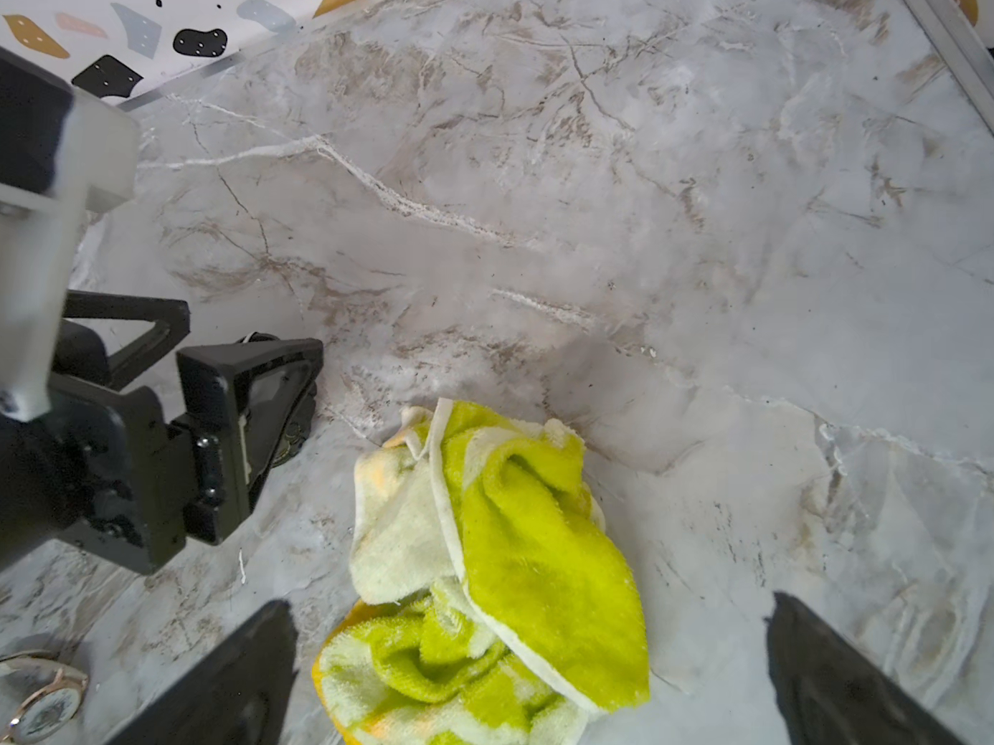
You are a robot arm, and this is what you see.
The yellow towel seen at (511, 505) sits 107 mm from the gripper's fingertips.
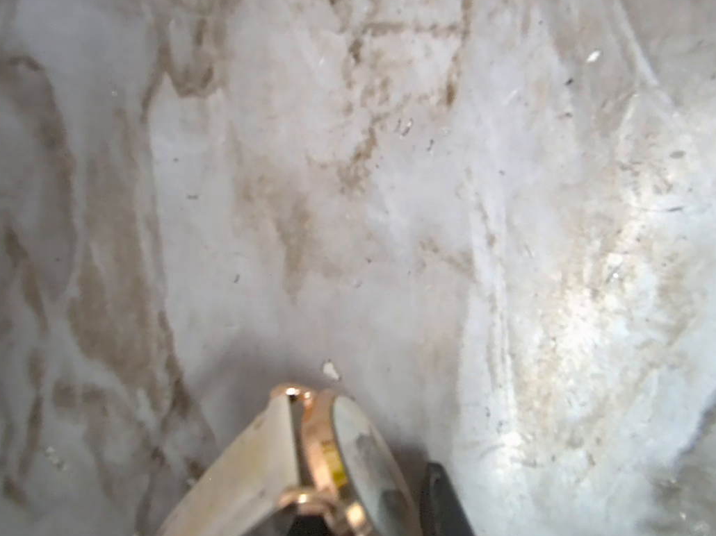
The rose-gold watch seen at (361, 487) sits 24 mm from the gripper's fingertips.
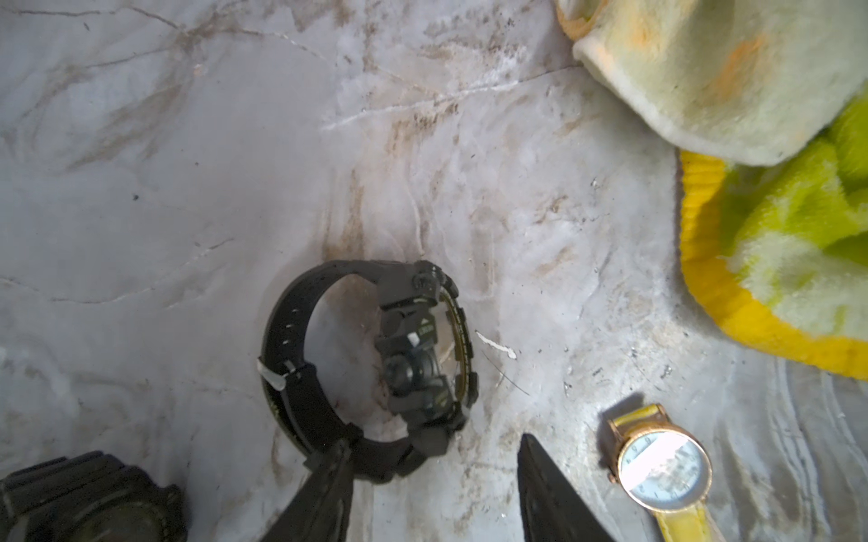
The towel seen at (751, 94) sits 136 mm from the gripper's fingertips.
